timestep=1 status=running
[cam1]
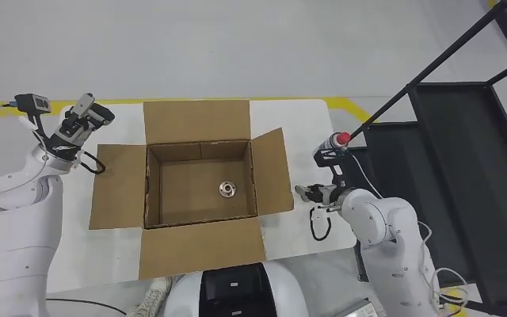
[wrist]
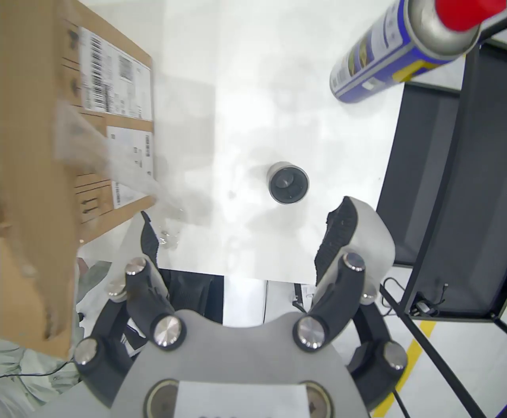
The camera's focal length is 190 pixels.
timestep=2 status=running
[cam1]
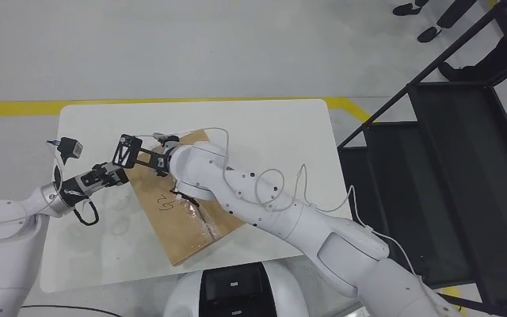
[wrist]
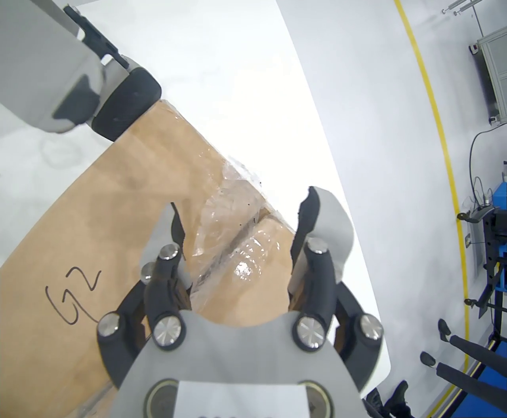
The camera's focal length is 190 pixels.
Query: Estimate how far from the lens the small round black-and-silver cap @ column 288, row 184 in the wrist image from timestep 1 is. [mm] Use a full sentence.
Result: The camera sees the small round black-and-silver cap @ column 288, row 184 in the wrist image from timestep 1 at a depth of 261 millimeters.
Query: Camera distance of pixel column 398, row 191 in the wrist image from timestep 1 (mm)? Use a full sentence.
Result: The distance from the camera to pixel column 398, row 191 in the wrist image from timestep 1 comes out to 817 millimeters.
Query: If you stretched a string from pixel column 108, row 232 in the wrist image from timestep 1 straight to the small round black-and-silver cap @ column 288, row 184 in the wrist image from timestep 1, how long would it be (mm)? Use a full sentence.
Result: The distance of pixel column 108, row 232 in the wrist image from timestep 1 from the small round black-and-silver cap @ column 288, row 184 in the wrist image from timestep 1 is about 356 millimeters.
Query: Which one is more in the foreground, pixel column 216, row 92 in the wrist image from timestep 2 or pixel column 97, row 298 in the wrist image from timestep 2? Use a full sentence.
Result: Checking pixel column 216, row 92 in the wrist image from timestep 2 against pixel column 97, row 298 in the wrist image from timestep 2, the one with less depth is pixel column 97, row 298 in the wrist image from timestep 2.
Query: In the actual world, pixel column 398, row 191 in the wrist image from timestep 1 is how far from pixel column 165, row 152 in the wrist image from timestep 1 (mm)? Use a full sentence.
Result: The vector from pixel column 398, row 191 in the wrist image from timestep 1 to pixel column 165, row 152 in the wrist image from timestep 1 has a length of 978 millimeters.
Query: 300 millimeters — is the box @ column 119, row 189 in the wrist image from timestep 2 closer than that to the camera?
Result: yep
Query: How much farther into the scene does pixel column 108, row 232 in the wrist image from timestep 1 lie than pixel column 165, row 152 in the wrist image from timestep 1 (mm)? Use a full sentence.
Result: Pixel column 108, row 232 in the wrist image from timestep 1 is more remote from the camera than pixel column 165, row 152 in the wrist image from timestep 1 by 50 millimeters.
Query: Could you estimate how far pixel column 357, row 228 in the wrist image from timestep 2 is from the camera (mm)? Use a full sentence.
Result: The estimated depth of pixel column 357, row 228 in the wrist image from timestep 2 from the camera is 1237 millimeters.
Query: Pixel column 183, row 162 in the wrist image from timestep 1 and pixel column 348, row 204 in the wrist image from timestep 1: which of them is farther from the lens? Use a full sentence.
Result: Of pixel column 183, row 162 in the wrist image from timestep 1 and pixel column 348, row 204 in the wrist image from timestep 1, the one with the larger depth is pixel column 183, row 162 in the wrist image from timestep 1.
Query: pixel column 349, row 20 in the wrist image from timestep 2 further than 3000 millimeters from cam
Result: nope
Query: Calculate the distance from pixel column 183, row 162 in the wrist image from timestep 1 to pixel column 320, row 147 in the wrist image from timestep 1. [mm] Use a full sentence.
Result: The distance of pixel column 183, row 162 in the wrist image from timestep 1 from pixel column 320, row 147 in the wrist image from timestep 1 is about 224 millimeters.
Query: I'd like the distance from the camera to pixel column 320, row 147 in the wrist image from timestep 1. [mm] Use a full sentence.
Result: The camera is separated from pixel column 320, row 147 in the wrist image from timestep 1 by 291 millimeters.
